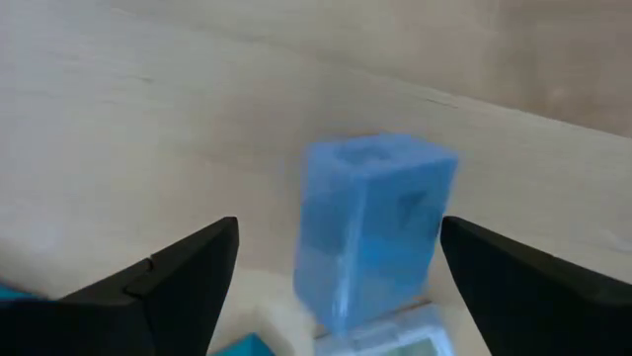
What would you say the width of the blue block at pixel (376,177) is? A grasp on the blue block at pixel (376,177) requires a jaw opening of about 0.046 m.
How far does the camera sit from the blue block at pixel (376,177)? Looking through the camera, the blue block at pixel (376,177) is about 0.088 m away.
